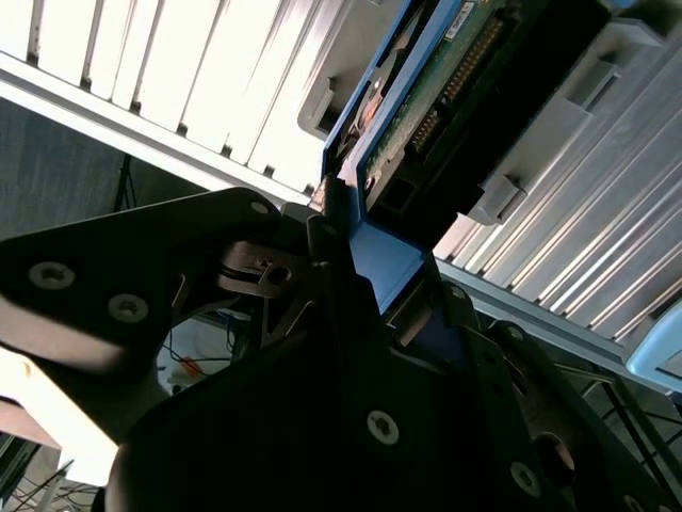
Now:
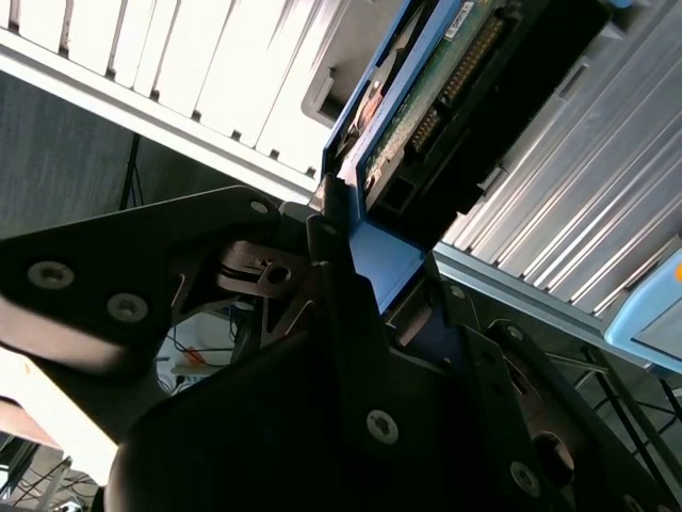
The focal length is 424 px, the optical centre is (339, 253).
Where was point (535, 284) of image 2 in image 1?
[551, 309]
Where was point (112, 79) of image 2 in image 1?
[87, 90]
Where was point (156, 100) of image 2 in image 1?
[137, 113]
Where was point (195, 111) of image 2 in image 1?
[181, 125]
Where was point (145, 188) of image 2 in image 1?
[139, 195]
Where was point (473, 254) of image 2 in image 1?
[485, 277]
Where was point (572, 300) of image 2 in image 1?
[591, 325]
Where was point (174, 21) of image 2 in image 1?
[155, 26]
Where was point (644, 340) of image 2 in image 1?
[669, 370]
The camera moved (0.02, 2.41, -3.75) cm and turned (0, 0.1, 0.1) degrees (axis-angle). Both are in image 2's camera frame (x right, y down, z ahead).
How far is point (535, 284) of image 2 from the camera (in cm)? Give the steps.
Match in image 1: (551, 309)
Lens distortion: small
Corrected for the turn = (551, 309) rotated by (0, -0.1, -0.1) degrees = (550, 309)
Parallax in y = 309 - 284 = 25 px
Pixels from centre = 309 - 253 = 56 px
Depth = (focal length · move down - pixels from centre · move ahead) / parallax = (424 · 2.41 - 56 · (-3.75)) / 25 = (1021.84 - (-210)) / 25 = 1231.84 / 25 = 49.3 cm
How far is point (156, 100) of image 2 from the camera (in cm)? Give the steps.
Match in image 1: (137, 113)
Lens distortion: small
Corrected for the turn = (137, 113) rotated by (0, -0.1, -0.1) degrees = (136, 113)
Parallax in x = 136 - 156 = -20 px
Pixels from centre = 136 - 339 = -203 px
Depth = (focal length · move right - pixels from centre · move ahead) / parallax = (424 · 0.02 - (-203) · (-3.75)) / (-20) = (8.48 - 761.25) / (-20) = -752.77 / (-20) = 37.6 cm
